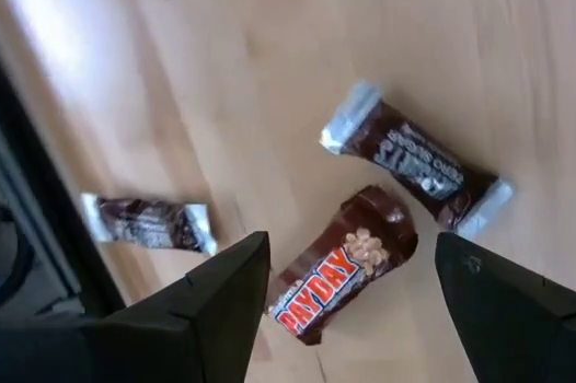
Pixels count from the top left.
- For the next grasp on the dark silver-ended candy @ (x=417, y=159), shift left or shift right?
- To line up with the dark silver-ended candy @ (x=417, y=159), the gripper must shift right.
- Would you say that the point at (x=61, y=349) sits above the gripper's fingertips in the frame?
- No.
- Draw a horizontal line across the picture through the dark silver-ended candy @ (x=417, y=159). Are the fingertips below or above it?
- The fingertips appear below the dark silver-ended candy @ (x=417, y=159) in the picture.
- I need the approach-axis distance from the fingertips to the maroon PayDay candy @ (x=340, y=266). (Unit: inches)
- In the pointing direction, the distance still to close between the jaws and the maroon PayDay candy @ (x=340, y=266) is 1.4 in.
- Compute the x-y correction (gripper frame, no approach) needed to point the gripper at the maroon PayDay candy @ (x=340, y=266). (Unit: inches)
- Aligning the claw with the maroon PayDay candy @ (x=340, y=266) in the gripper's frame takes 0.2 in left and 1.1 in down.
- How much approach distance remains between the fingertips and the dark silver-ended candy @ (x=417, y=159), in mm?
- In the pointing direction, the distance still to close between the jaws and the dark silver-ended candy @ (x=417, y=159) is 39 mm.
